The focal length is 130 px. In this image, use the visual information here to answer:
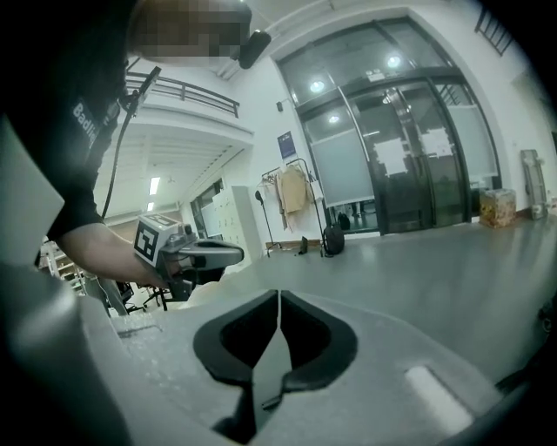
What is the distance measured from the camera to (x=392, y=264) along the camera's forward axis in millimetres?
1097

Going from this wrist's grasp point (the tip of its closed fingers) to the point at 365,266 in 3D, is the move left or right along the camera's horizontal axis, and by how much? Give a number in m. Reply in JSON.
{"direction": "right", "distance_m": 0.939}

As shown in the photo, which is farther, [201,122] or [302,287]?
[201,122]

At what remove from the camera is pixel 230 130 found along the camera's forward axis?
2.135 m

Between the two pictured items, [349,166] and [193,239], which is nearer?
[193,239]

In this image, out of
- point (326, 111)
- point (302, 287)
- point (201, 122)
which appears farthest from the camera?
point (326, 111)

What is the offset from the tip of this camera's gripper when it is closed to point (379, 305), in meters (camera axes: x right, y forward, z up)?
(0.719, 0.607, -0.529)

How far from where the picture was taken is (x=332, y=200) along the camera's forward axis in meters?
2.374

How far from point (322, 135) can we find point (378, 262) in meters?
2.324

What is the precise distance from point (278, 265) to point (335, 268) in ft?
2.911

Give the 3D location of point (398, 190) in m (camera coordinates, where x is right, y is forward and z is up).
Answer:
(1.889, 1.651, 0.539)

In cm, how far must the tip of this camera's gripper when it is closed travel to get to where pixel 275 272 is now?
177.8

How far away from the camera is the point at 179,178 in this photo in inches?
142.52

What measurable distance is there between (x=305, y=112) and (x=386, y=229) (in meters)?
2.683

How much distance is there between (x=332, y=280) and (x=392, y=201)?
167.5 cm

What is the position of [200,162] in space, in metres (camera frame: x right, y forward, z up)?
(-2.288, 3.230, 1.766)

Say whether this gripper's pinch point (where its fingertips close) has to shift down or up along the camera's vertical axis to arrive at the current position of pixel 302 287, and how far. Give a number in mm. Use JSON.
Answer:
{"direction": "down", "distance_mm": 598}

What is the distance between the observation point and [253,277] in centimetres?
174.5

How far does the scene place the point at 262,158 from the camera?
2.650 meters

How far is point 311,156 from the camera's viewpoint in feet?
7.574

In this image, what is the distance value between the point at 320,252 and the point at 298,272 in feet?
1.781

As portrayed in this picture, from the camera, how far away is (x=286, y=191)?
200.7cm

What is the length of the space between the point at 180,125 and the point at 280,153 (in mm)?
1779

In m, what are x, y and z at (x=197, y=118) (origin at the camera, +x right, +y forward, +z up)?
(-1.349, 1.570, 1.718)

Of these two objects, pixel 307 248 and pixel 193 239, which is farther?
pixel 307 248

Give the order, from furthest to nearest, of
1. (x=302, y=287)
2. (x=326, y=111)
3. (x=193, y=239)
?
(x=326, y=111) → (x=302, y=287) → (x=193, y=239)

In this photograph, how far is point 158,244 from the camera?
15.3 cm
